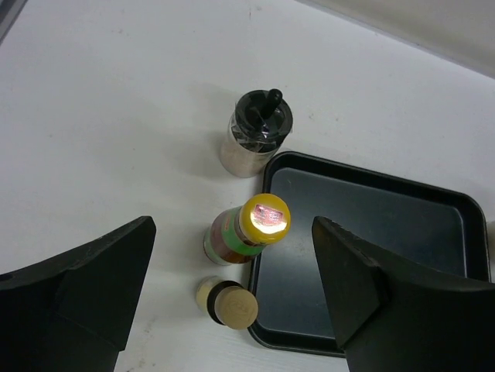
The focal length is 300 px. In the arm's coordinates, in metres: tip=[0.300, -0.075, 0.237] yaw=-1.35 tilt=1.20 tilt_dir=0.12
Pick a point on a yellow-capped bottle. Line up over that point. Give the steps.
Yellow-capped bottle: at (237, 235)
Going straight down, the gripper lands at: (193, 260)
Gap right in the image ≈ 0.020 m
Gap up in the image ≈ 0.006 m
Image right, in the arm's axes = (cos(yaw), sin(yaw)) = (cos(-1.35), sin(-1.35)) = (0.219, -0.976)
Image up, in the arm's axes = (-sin(yaw), cos(yaw)) = (0.976, 0.219)
Move = gap right × image right + gap up × image up = 0.020 × (0.219, -0.976) + 0.006 × (0.976, 0.219) = (0.010, -0.018) m
Target = tip + move = (0.300, -0.075) + (0.010, -0.018) = (0.310, -0.093) m
Distance to move = √(0.010² + (-0.018)²) = 0.021 m
Lined up before moving (within 0.02 m)? 0.021 ≥ 0.02, so no
